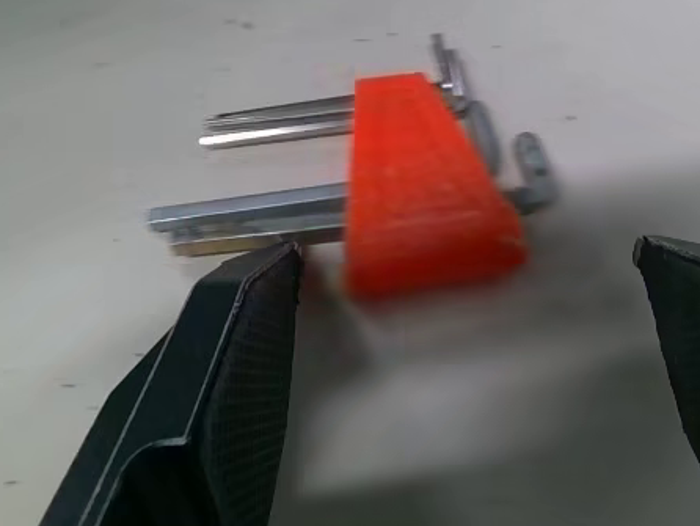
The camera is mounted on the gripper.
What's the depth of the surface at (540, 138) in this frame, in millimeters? Approximately 120 mm
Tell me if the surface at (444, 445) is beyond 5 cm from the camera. Yes
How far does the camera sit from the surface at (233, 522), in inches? Approximately 2.6 in
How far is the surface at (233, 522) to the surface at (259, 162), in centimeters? Approximately 7.1 cm
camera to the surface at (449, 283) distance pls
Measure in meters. Approximately 0.106 m
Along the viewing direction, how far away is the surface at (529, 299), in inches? Approximately 4.1 in
